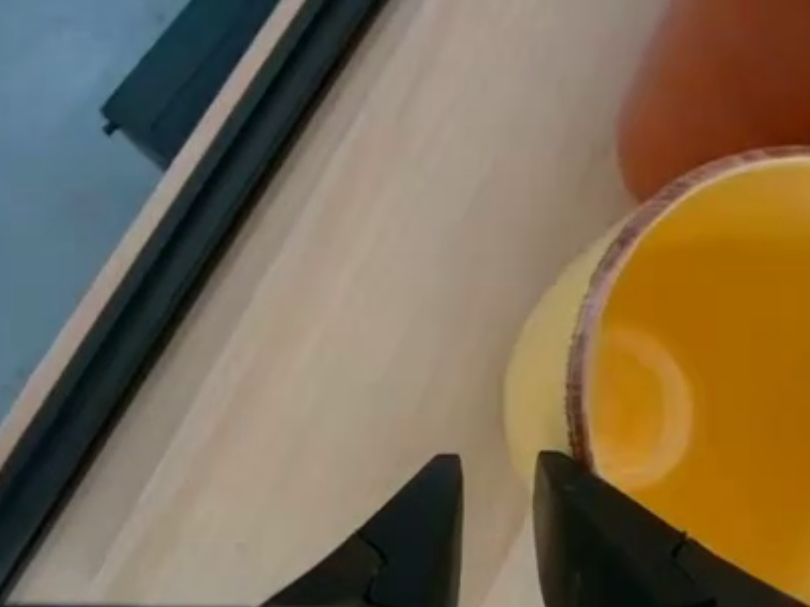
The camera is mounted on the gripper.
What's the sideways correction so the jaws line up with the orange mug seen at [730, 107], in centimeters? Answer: Maybe 5.3 cm to the right.
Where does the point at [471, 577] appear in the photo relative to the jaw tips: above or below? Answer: In the photo, the point at [471, 577] is below the jaw tips.
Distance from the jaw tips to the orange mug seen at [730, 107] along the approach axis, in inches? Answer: Looks like 2.1 in.
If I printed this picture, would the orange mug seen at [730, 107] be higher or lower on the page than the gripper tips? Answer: In the picture, the orange mug seen at [730, 107] appears higher than the gripper tips.
